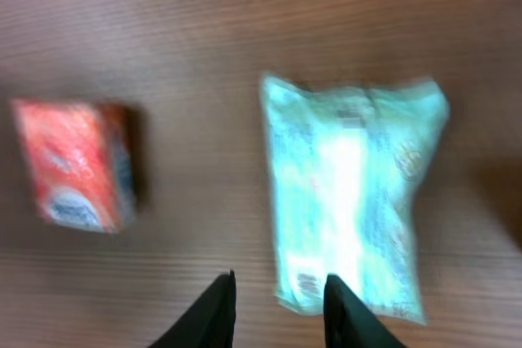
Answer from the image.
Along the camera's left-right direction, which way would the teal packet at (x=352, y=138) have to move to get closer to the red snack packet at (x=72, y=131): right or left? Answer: Left.
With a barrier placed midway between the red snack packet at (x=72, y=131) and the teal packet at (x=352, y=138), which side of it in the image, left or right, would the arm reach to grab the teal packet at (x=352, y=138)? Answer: Right.
